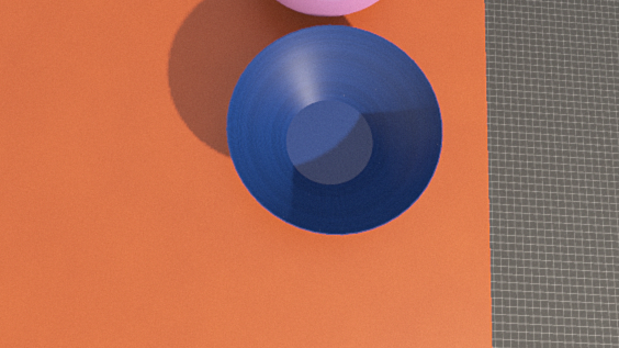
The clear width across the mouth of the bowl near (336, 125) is 176 mm.
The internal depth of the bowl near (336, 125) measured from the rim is 54 mm.
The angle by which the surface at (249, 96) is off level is 50°.
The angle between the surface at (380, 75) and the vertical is 42°.
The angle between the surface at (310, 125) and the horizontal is 0°.
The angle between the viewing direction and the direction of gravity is 11°.
